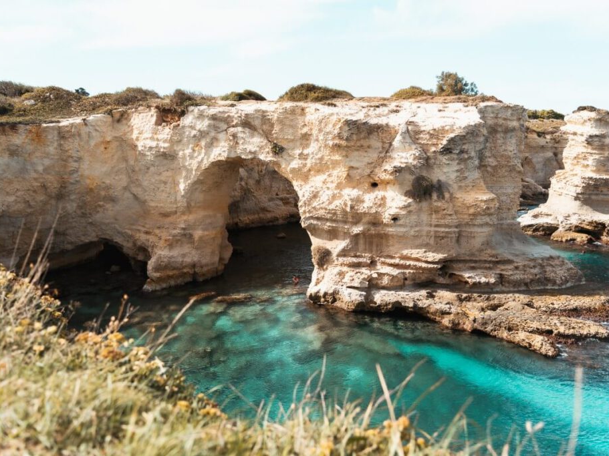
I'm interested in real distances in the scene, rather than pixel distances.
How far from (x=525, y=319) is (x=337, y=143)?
26.4ft

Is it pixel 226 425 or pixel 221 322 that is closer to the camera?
pixel 226 425

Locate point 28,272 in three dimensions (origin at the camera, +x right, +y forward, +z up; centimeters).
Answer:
(-1027, 1880, -167)

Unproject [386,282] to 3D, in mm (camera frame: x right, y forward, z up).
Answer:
(2769, 16781, -1822)

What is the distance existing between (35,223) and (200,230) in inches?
249

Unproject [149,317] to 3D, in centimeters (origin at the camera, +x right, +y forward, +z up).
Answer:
(-509, 1650, -294)

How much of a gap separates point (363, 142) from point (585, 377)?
30.8 feet

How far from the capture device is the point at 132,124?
1991cm

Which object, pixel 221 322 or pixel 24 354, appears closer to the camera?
pixel 24 354

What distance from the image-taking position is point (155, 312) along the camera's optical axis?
1699 centimetres

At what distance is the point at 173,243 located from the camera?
19753mm

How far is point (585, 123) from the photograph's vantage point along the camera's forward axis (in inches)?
1139

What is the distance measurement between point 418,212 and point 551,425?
25.2 ft

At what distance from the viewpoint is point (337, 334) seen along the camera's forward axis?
15.1 meters

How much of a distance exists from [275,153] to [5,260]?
35.6 ft

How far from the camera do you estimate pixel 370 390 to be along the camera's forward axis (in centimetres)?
1200

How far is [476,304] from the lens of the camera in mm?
15693

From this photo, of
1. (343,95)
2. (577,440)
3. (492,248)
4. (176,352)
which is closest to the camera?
(577,440)

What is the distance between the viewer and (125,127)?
20039 millimetres

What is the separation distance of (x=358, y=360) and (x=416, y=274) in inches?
174

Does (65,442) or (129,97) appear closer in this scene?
(65,442)

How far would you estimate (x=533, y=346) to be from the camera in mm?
13638

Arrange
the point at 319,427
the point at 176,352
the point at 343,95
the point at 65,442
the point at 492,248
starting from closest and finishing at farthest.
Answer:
the point at 65,442
the point at 319,427
the point at 176,352
the point at 492,248
the point at 343,95
